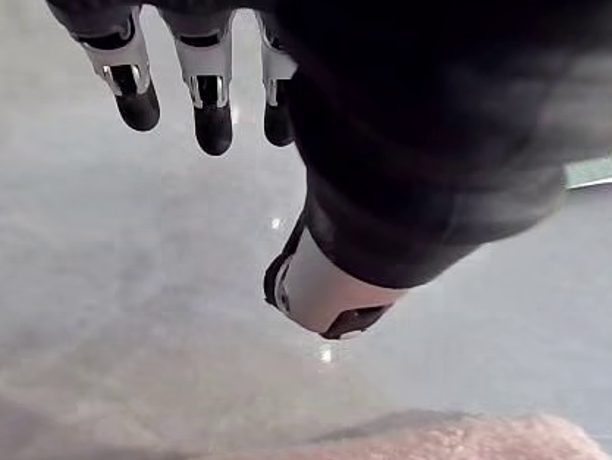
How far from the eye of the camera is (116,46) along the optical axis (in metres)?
0.119

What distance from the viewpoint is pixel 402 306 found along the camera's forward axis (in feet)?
0.621

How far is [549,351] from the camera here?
20.3 centimetres

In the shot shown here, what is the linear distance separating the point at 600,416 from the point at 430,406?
78mm

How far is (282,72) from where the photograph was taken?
0.445 ft

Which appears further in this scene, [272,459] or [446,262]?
[272,459]

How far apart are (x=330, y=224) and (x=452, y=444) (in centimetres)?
9.8

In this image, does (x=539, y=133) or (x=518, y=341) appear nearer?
(x=539, y=133)

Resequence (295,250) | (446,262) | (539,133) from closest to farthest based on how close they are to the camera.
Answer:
(539,133) < (446,262) < (295,250)

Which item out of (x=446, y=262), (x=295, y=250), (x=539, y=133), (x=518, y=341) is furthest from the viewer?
(x=518, y=341)

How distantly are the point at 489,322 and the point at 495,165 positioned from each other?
0.156 meters

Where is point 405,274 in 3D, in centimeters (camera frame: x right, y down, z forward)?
(1.8, 0.8, 8.3)

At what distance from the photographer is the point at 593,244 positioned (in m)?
0.249

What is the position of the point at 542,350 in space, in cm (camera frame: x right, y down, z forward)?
(10.0, 5.1, 20.2)

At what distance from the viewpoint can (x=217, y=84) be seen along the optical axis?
0.451ft

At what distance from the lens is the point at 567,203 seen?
0.261m

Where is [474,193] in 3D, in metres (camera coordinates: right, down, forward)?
(0.024, -0.005, 0.066)

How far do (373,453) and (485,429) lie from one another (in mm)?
37

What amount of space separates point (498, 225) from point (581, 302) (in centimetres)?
18.7

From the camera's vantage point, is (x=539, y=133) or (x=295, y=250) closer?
(x=539, y=133)

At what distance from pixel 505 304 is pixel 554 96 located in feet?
0.565

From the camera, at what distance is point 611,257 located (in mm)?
248

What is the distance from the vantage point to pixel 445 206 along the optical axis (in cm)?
6.8
